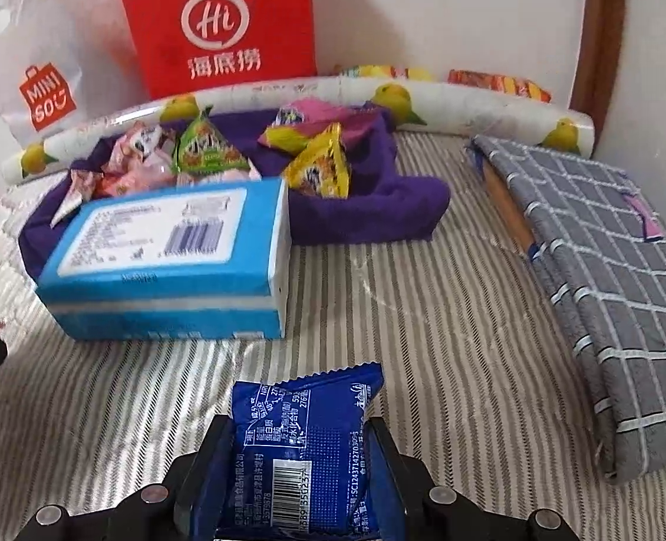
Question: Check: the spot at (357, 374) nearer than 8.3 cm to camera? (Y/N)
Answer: N

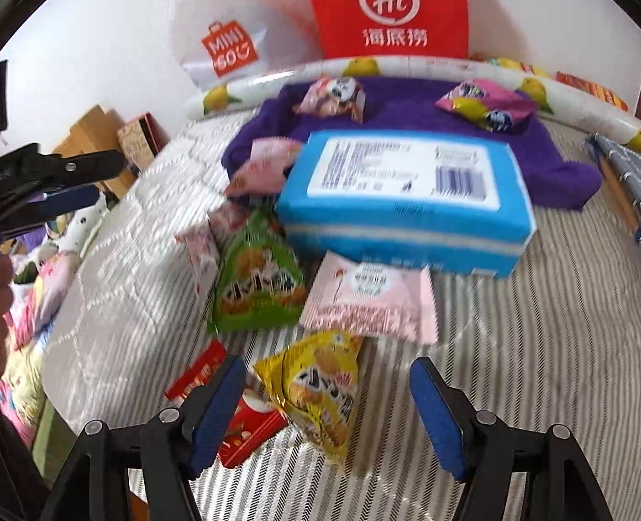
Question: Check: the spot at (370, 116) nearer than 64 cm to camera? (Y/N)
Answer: Y

